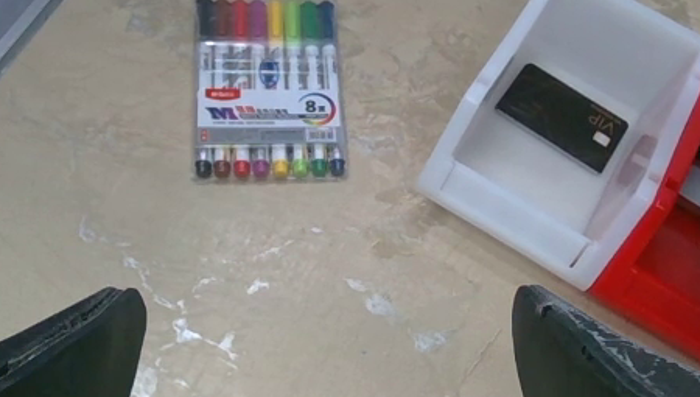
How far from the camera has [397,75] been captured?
483 millimetres

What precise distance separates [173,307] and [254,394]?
0.069 m

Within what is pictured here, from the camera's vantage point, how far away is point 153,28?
476mm

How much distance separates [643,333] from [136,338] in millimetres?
355

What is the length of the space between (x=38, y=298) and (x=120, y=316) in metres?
0.283

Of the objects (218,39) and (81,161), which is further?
(218,39)

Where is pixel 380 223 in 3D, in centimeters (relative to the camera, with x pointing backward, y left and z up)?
(-42.8, -2.0, -1.6)

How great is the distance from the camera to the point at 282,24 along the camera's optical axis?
47.7 cm

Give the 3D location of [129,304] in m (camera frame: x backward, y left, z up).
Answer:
(-0.140, 0.046, -0.022)

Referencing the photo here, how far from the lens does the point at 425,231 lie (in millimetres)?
429

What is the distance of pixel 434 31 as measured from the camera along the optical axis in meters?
0.505

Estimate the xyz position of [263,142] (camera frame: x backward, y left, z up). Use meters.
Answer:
(-0.432, 0.055, 0.036)

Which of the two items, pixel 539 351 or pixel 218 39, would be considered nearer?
pixel 539 351

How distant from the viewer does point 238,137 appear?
43.1 cm

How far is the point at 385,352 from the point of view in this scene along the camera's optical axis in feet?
1.280

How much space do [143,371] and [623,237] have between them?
278 mm

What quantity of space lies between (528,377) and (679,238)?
359 millimetres

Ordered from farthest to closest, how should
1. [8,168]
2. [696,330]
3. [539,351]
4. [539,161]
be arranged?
[539,161], [8,168], [696,330], [539,351]

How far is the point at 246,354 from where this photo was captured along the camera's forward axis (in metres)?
0.381

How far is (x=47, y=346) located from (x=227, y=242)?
0.306 metres

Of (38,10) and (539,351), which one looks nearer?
(539,351)

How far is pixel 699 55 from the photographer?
1.387ft

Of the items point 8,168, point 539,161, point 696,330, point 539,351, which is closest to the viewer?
point 539,351
